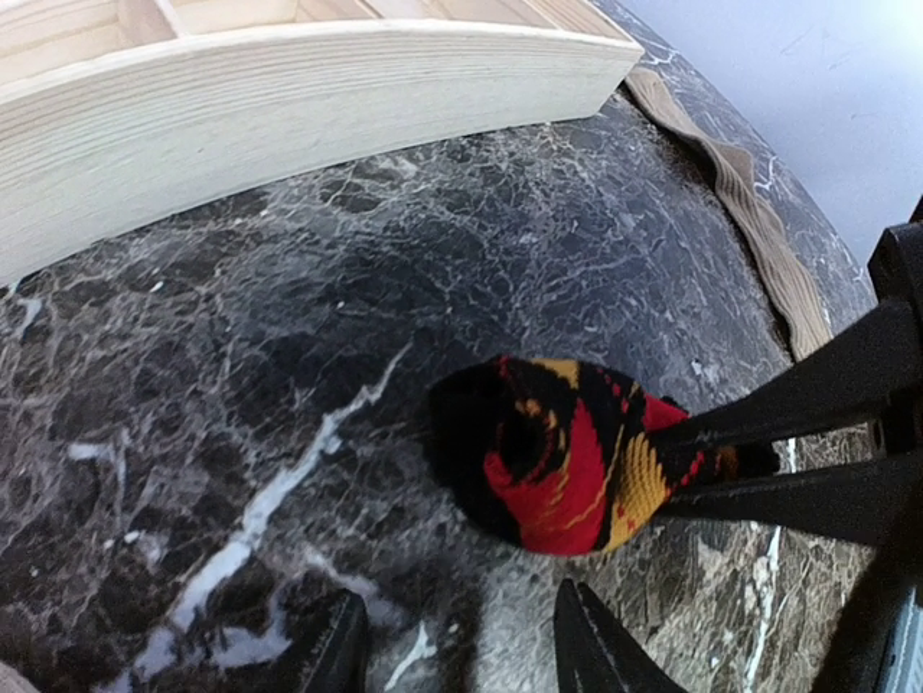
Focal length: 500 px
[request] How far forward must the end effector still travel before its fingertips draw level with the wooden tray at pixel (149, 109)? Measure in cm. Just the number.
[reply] 3.9
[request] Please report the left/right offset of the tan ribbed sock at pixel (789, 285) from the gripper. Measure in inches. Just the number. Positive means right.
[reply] 8.6
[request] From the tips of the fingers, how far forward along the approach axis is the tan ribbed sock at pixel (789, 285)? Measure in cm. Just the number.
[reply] 20.2
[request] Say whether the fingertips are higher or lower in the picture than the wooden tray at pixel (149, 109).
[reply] Lower
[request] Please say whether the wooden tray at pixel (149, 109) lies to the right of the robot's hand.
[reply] No
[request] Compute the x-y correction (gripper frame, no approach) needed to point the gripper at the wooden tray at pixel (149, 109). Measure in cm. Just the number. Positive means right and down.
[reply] (-7.0, -10.0)
